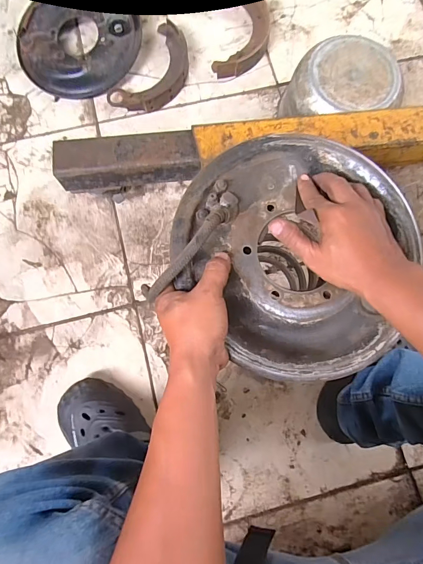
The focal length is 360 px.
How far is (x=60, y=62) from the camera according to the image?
2.471 ft

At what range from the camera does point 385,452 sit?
2.095ft

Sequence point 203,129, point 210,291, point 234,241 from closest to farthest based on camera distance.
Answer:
point 210,291 < point 234,241 < point 203,129

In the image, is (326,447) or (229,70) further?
(229,70)

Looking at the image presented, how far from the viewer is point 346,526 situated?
0.61 meters

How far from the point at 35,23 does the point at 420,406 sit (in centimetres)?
99.4

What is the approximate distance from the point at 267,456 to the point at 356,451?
0.16 m

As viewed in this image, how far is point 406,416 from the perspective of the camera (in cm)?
47.2

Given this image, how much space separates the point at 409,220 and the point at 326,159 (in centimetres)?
11.5

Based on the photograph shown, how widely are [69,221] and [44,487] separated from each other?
53.4 centimetres

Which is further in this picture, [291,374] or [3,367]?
[3,367]

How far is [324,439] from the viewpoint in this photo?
25.11 inches

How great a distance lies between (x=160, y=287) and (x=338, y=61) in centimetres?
57.8

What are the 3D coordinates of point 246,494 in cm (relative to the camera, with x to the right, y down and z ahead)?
(6.1, 36.4, 61.7)

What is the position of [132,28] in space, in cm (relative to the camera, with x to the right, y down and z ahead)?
(-16.4, -52.6, 74.7)

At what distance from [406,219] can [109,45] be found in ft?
2.25

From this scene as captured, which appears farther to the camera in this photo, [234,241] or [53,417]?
[53,417]

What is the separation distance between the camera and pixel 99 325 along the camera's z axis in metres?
0.68

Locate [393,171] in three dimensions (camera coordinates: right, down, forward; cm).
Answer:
(38.1, -23.2, 75.3)

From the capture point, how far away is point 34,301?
2.257 feet

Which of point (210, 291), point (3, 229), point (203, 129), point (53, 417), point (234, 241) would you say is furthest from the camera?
point (3, 229)

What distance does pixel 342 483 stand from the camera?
2.046 feet

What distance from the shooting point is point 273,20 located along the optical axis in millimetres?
807
